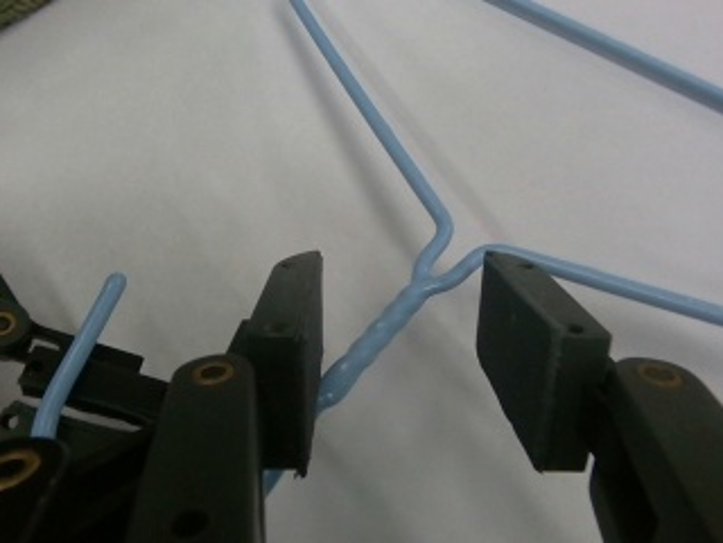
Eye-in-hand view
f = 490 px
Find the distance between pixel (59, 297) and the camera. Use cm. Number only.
16.3
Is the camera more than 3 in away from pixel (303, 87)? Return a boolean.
true
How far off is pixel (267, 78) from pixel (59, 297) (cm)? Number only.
10.7
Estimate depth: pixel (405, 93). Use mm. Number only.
174
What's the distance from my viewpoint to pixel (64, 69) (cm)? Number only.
20.0
